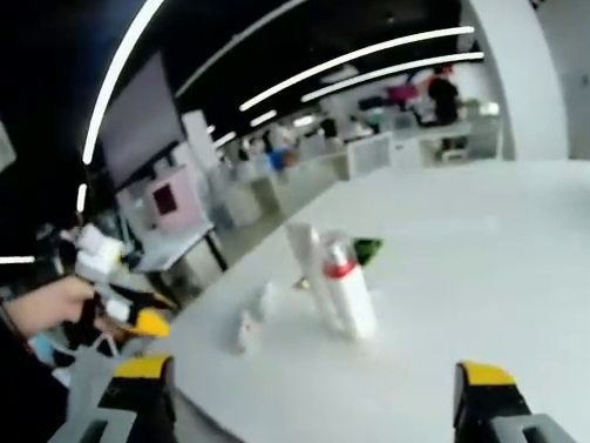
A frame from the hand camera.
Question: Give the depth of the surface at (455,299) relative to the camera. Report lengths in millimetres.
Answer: 315 millimetres

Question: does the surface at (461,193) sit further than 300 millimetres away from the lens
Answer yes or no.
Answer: yes

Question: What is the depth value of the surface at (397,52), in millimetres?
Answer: 4192 millimetres

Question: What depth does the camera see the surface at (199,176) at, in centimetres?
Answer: 417.4 centimetres

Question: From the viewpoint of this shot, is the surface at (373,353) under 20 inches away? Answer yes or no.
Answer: yes

